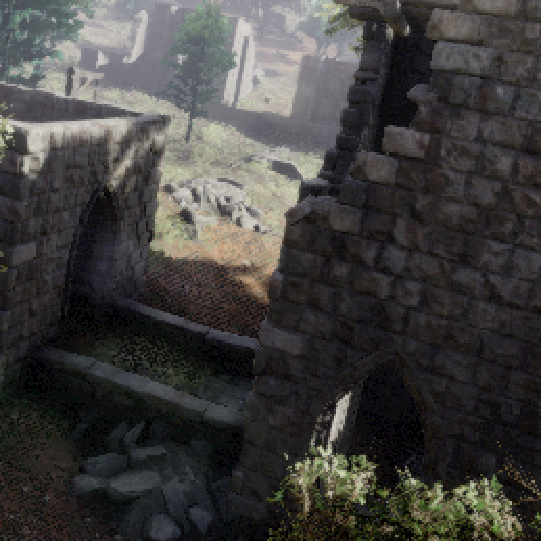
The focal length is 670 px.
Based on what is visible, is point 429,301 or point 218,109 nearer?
point 429,301

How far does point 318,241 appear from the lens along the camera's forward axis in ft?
32.9

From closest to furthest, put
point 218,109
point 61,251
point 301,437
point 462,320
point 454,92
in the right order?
point 454,92
point 462,320
point 301,437
point 61,251
point 218,109

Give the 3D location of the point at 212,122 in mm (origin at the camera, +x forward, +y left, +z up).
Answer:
(41884, 3800, 9642)

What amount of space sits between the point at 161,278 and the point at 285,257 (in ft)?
31.3

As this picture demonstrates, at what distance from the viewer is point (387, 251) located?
9.80m

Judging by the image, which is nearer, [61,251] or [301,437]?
[301,437]

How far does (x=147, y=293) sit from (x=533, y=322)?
10.7m

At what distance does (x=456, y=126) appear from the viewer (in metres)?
9.10

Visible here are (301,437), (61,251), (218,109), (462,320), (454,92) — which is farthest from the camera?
(218,109)

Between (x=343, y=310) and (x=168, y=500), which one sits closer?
(x=343, y=310)

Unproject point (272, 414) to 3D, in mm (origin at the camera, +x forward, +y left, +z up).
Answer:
(10958, 10, -2173)

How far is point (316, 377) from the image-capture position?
34.8ft

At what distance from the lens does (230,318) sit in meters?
18.5

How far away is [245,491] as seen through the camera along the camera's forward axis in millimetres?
11436

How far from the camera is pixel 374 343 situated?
10203 millimetres

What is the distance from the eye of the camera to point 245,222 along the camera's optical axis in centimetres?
2567

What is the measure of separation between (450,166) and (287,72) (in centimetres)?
5695

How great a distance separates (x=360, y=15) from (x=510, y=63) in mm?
4068

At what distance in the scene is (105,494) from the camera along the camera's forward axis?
456 inches

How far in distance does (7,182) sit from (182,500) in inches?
241

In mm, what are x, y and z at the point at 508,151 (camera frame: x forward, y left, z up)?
(9017, -3128, 1627)

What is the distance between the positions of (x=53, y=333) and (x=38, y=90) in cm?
690
